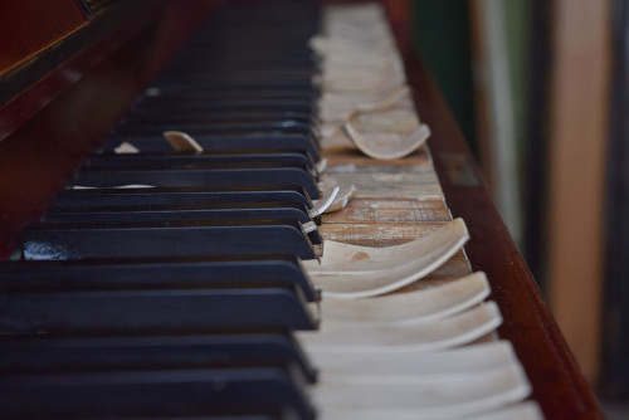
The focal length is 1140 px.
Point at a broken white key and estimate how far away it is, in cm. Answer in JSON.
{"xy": [414, 360], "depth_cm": 29.5}
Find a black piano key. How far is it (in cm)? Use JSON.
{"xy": [166, 240], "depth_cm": 35.0}
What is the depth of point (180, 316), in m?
0.308
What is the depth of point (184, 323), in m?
0.307
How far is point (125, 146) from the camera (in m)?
0.454
